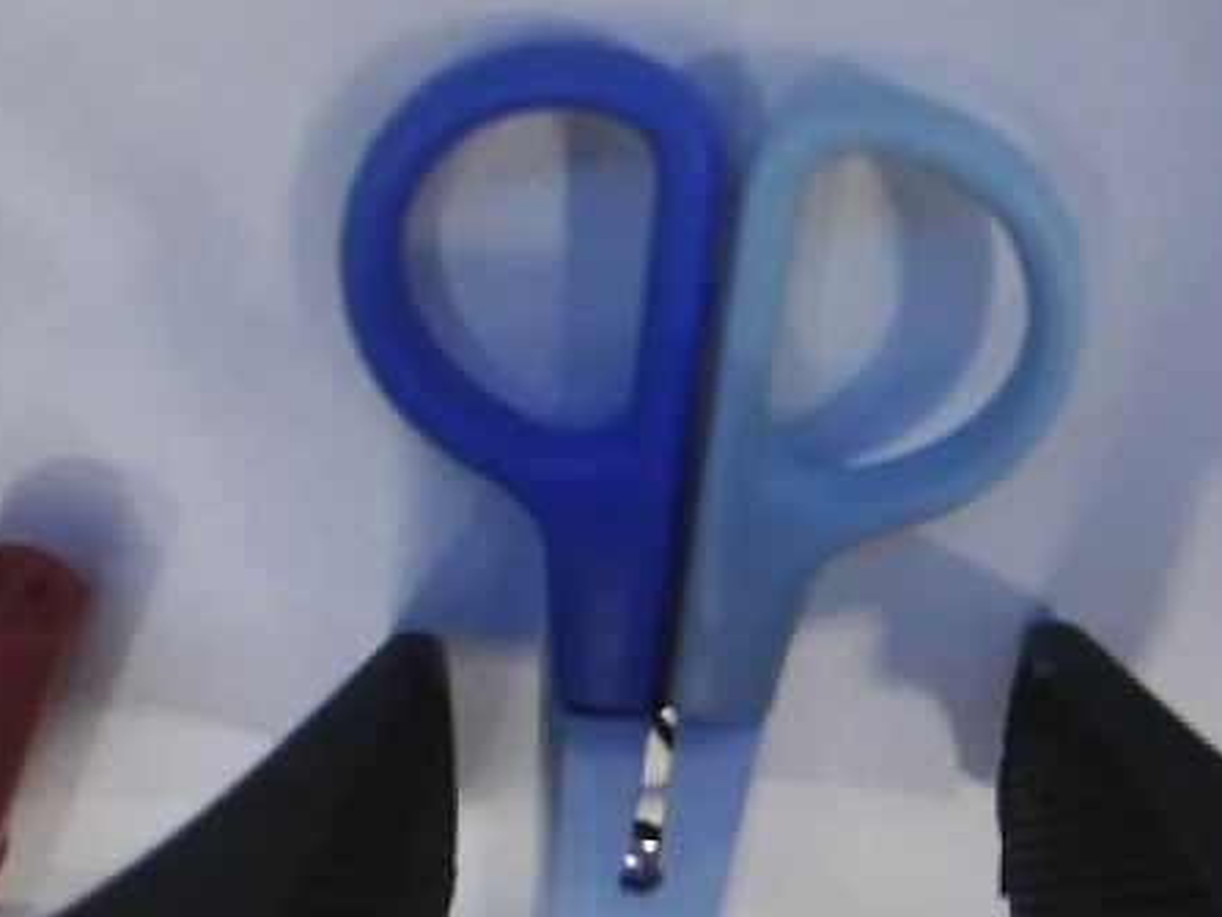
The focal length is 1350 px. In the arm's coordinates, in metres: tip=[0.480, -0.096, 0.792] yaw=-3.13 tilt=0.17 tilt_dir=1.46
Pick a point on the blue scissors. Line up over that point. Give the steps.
Blue scissors: pixel (687, 531)
Spot straight below the gripper: (720, 667)
Gap right in the image ~ -0.003 m
Gap up in the image ~ 0.020 m
Image right, in the arm's axes = (cos(yaw), sin(yaw)) = (cos(-3.13), sin(-3.13)) = (-1.000, -0.012)
Image up, in the arm's axes = (-sin(yaw), cos(yaw)) = (0.012, -1.000)
Move = gap right * image right + gap up * image up = -0.003 * (-1.000, -0.012) + 0.020 * (0.012, -1.000) = (0.003, -0.020) m
Target = tip + move = (0.480, -0.096) + (0.003, -0.020) = (0.483, -0.116) m
Distance to move = sqrt(0.003**2 + (-0.020)**2) = 0.02022 m
Lined up to begin with (within 0.02 m)? 0.02022 >= 0.02, so no
